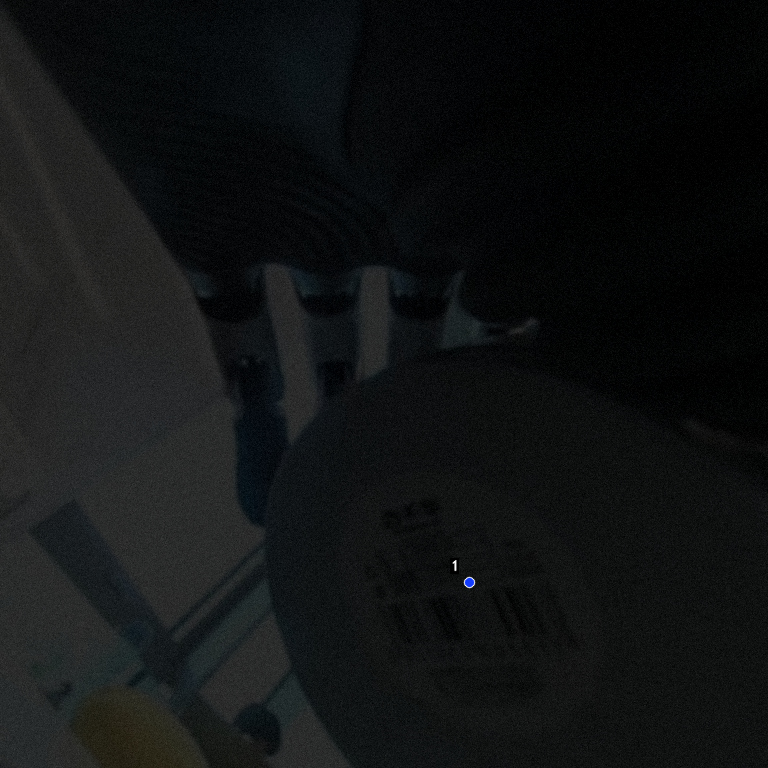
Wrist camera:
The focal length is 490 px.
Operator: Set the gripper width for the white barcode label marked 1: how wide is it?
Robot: 1.9 inches
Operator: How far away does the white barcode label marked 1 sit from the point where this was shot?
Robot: 3.2 inches
